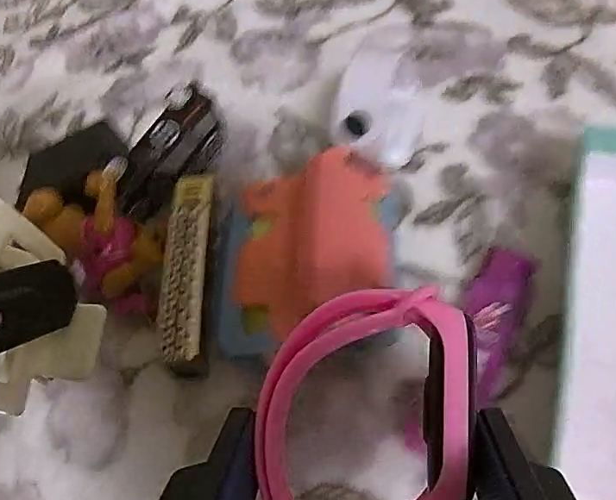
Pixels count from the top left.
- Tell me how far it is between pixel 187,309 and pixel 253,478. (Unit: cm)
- approx. 9 cm
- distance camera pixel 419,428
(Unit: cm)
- approx. 16 cm
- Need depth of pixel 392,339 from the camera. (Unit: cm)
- approx. 18 cm
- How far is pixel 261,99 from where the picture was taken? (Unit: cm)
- approx. 26 cm
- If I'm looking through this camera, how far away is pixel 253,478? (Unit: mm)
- approx. 106 mm
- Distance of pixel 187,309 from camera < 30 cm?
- yep
